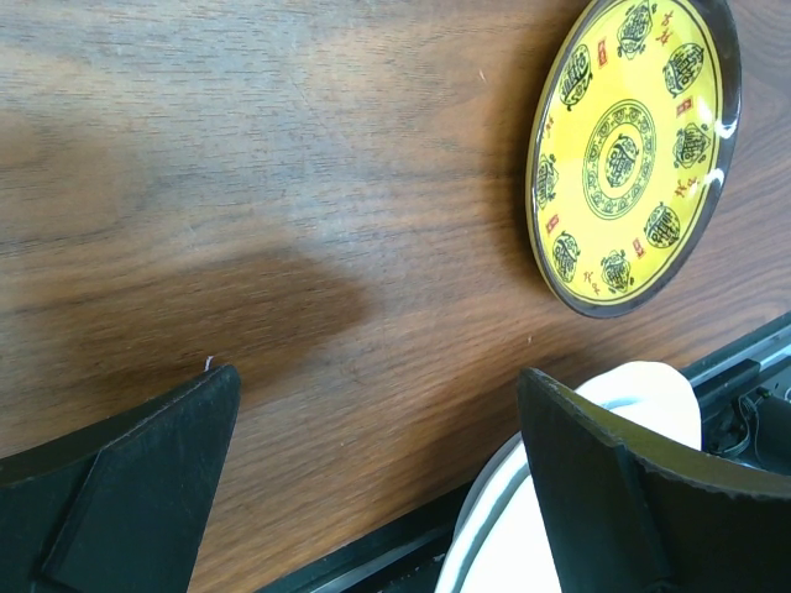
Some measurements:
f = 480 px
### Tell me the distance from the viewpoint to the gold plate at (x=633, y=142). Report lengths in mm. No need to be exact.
Looks like 228 millimeters.

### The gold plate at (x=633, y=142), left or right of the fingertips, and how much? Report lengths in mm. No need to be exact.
About 119 millimeters right.

